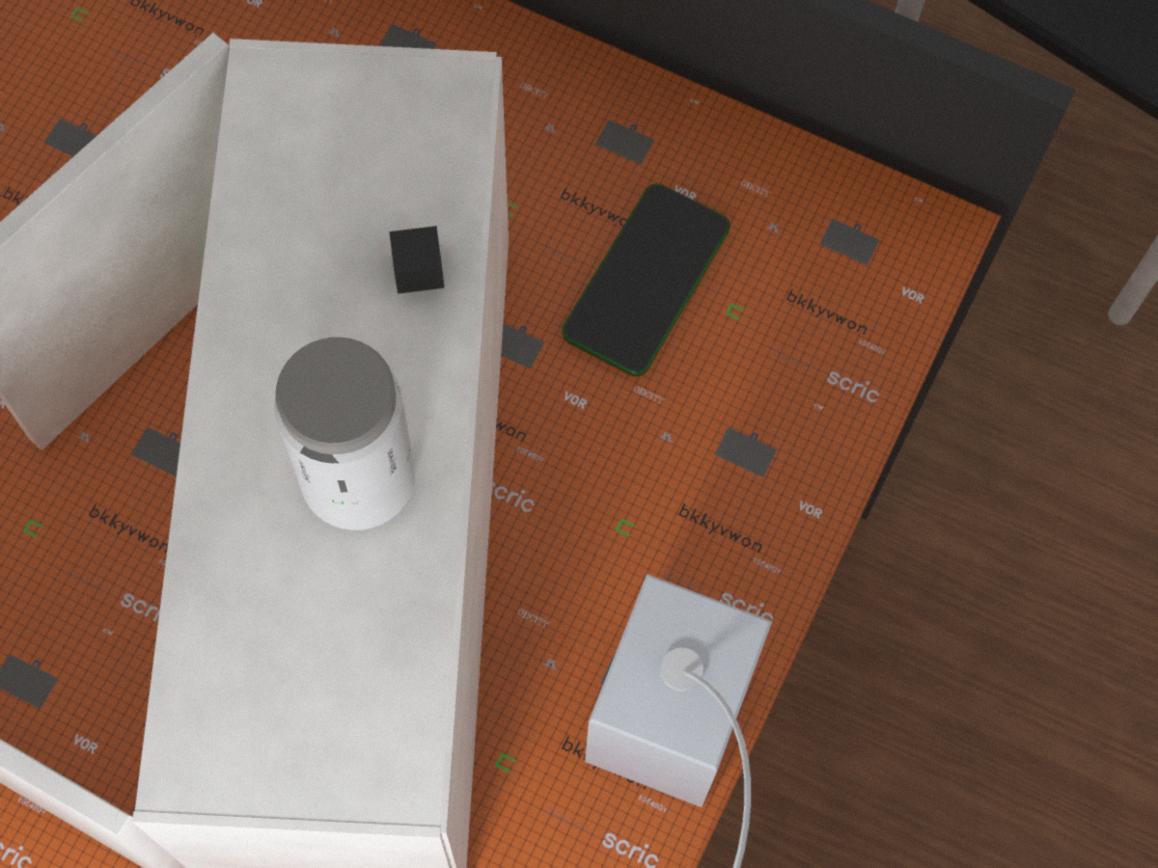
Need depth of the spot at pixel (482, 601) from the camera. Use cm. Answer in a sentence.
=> I'd estimate 148 cm.
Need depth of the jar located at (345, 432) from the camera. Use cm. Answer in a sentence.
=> I'd estimate 109 cm.
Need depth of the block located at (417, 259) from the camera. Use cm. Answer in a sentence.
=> I'd estimate 126 cm.
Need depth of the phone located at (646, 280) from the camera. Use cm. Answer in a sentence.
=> I'd estimate 159 cm.
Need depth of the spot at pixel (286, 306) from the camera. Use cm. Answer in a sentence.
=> I'd estimate 128 cm.
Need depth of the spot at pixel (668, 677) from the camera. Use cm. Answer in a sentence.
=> I'd estimate 133 cm.
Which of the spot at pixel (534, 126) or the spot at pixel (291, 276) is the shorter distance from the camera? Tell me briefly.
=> Should be the spot at pixel (291, 276).
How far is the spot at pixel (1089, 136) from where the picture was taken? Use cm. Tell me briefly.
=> Roughly 259 cm.
